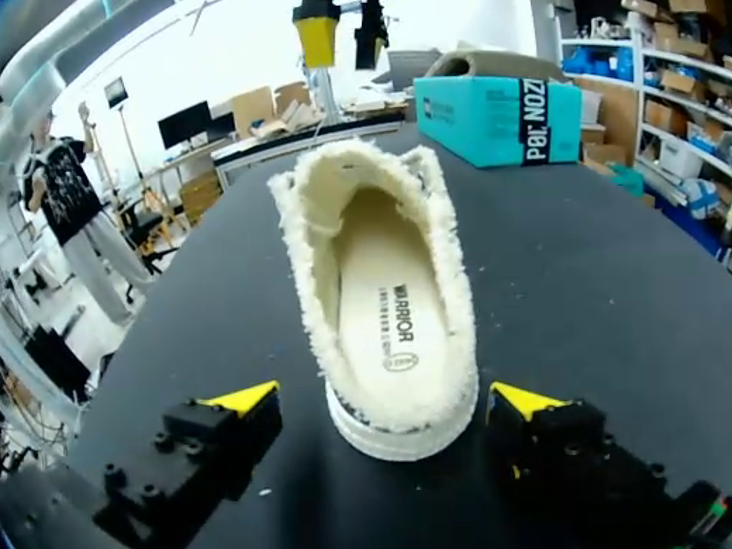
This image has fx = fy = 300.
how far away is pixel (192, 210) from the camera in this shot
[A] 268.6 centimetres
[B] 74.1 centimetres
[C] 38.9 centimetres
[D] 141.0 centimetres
[A]
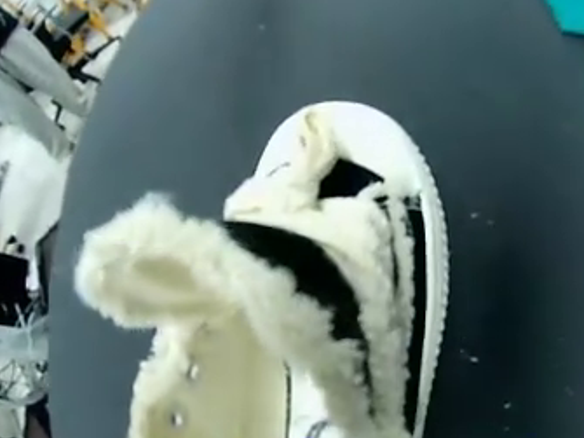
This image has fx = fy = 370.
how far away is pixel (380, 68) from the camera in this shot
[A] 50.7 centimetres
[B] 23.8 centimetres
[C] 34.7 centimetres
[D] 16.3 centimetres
[B]
